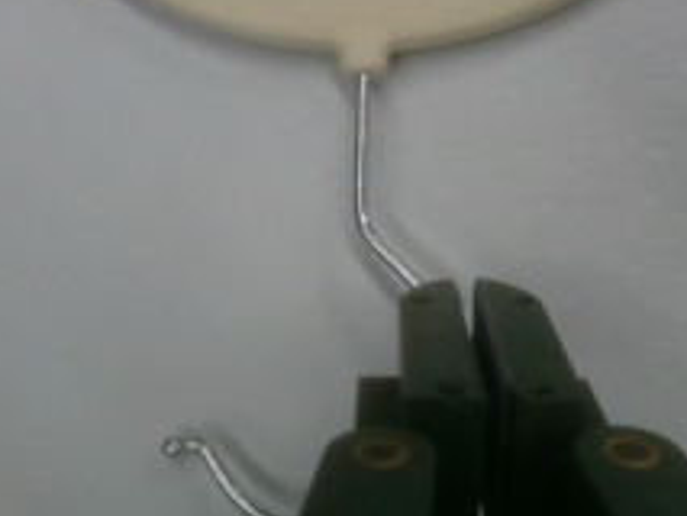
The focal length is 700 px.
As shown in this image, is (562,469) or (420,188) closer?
(562,469)

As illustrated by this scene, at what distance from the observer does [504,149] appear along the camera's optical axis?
127 mm

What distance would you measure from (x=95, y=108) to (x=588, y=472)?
0.11 m

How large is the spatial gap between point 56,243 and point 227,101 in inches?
1.63

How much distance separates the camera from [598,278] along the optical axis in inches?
4.77

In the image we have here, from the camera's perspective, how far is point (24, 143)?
139mm

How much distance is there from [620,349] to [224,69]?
0.09 metres

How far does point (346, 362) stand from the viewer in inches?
4.91

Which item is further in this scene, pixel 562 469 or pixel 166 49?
pixel 166 49

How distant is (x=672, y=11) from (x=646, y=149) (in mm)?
27

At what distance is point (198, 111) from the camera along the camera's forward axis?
135mm

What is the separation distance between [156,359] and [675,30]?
11.2 cm

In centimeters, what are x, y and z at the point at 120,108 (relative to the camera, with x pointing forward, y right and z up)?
(13.7, -4.2, 2.8)

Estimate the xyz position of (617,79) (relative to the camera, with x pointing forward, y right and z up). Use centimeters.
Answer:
(12.6, 5.0, 3.3)

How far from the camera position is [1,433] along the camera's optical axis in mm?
132

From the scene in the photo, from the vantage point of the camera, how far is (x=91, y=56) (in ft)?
0.46

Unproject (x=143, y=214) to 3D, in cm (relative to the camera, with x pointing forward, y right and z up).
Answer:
(13.4, -3.7, 0.8)

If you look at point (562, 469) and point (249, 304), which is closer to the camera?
point (562, 469)

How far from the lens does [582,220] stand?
12.3 centimetres

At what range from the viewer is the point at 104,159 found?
0.14 meters

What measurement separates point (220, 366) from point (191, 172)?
0.119 ft
